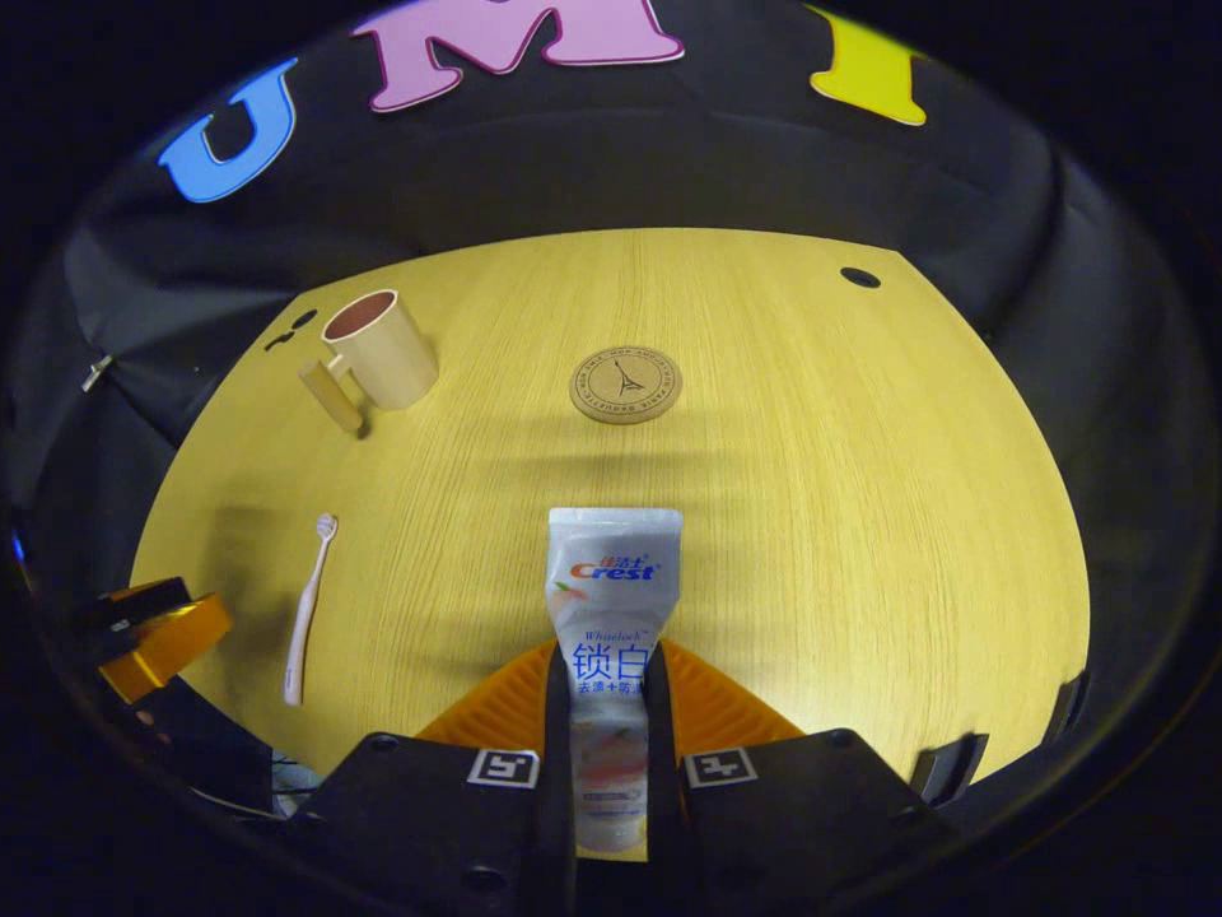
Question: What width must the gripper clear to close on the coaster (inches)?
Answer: The physical width of the coaster comes out to 3.6 inches.

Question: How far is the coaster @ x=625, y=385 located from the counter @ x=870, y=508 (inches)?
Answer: Measured point to point, the coaster and the counter are 8.7 inches apart.

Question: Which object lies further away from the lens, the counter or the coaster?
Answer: Of the counter and the coaster, the more remote from the camera is the coaster.

